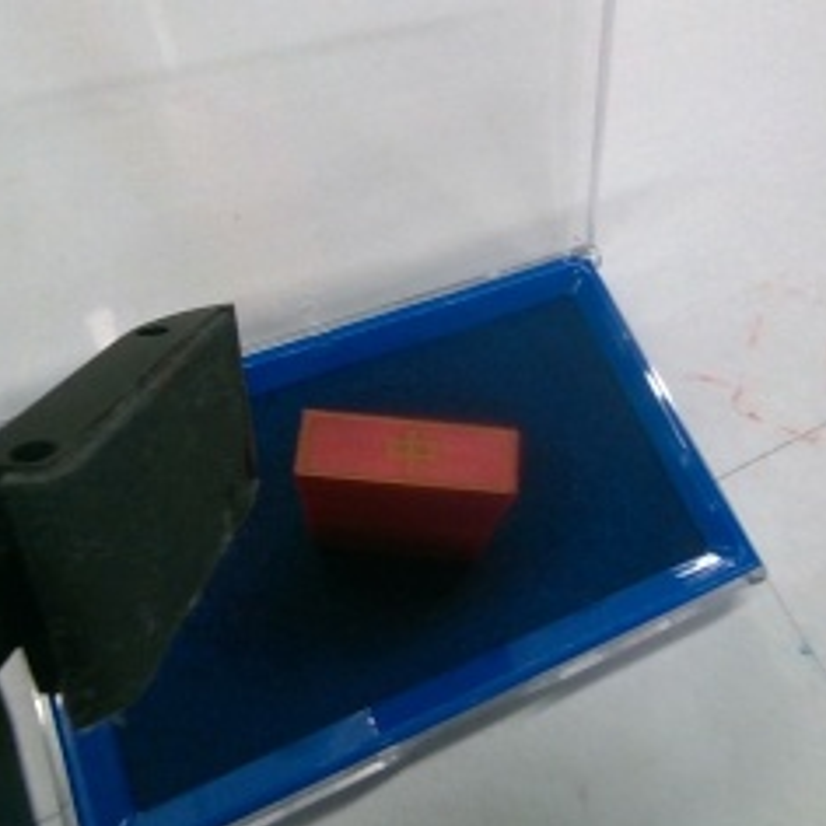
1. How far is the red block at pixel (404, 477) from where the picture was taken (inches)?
Close to 5.0 inches.
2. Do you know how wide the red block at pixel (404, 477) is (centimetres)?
It's about 3.6 centimetres across.
